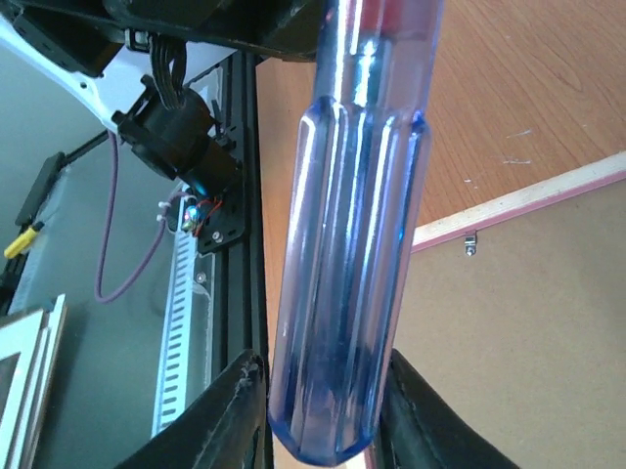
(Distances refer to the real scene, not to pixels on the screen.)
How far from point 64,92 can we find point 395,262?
0.883 metres

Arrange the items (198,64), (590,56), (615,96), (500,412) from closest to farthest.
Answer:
1. (500,412)
2. (615,96)
3. (590,56)
4. (198,64)

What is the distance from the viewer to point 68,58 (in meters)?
0.210

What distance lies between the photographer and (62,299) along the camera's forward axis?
521 millimetres

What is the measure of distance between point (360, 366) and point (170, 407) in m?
0.368

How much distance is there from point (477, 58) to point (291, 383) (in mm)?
422

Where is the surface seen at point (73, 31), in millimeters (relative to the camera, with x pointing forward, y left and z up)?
(203, 128, 108)

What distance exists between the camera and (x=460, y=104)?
0.377 meters

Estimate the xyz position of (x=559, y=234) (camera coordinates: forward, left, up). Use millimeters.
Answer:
(271, -177, -1)

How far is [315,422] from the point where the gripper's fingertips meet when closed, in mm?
23

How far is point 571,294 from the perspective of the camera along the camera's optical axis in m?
0.252

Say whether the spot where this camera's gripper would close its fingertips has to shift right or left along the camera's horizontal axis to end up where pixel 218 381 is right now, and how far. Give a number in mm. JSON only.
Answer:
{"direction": "left", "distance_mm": 19}

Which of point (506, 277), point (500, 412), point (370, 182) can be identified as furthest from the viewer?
point (506, 277)

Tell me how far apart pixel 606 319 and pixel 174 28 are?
11.07 inches

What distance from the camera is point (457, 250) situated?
0.993 ft

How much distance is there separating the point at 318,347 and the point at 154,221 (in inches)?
20.87

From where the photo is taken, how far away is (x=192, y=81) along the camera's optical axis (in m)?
0.704

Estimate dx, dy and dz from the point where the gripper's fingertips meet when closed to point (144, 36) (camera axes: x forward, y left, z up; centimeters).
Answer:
(6.6, 7.3, 11.6)

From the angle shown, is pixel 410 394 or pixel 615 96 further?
pixel 615 96

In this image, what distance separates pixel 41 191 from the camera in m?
0.778

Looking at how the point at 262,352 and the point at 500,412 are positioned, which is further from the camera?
the point at 262,352

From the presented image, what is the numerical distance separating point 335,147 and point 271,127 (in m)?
0.478

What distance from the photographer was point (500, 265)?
281 mm

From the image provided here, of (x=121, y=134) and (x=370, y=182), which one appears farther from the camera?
(x=121, y=134)

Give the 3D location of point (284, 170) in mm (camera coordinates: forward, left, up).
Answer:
(462, 34, 75)

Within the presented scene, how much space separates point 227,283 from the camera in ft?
1.385

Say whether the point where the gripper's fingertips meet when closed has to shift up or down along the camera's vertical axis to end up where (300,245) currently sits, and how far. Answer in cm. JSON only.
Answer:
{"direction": "up", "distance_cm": 3.0}
